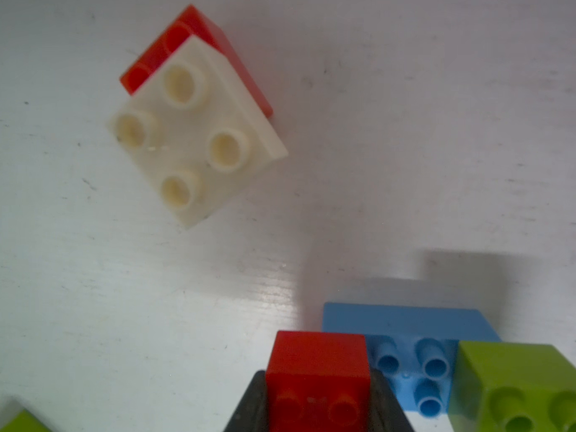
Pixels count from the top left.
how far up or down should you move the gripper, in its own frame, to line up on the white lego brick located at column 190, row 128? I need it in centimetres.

up 7.7 centimetres

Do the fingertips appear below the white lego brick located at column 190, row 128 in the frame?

yes

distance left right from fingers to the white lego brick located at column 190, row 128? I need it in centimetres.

left 3.1 centimetres

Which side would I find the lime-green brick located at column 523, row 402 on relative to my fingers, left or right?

right

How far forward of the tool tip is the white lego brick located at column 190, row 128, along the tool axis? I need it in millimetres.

9 millimetres

